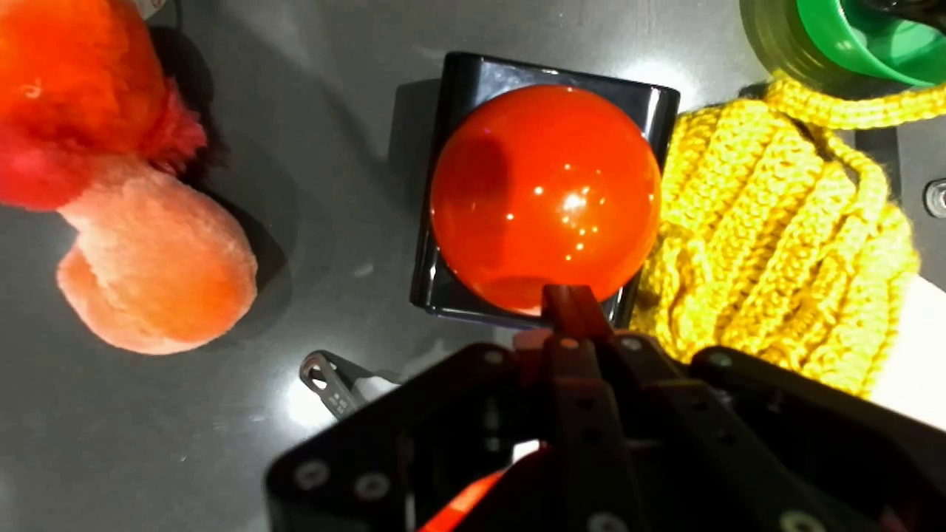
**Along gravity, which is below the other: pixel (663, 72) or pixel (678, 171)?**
Pixel (663, 72)

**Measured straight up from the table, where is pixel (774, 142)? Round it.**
Around 4 cm

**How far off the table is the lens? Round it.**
Around 30 cm

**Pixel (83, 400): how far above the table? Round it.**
Around 0 cm

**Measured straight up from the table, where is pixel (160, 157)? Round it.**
Around 3 cm

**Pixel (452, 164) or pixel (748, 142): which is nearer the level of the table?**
Pixel (748, 142)

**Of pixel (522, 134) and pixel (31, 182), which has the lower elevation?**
Pixel (31, 182)

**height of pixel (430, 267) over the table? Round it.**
Around 7 cm

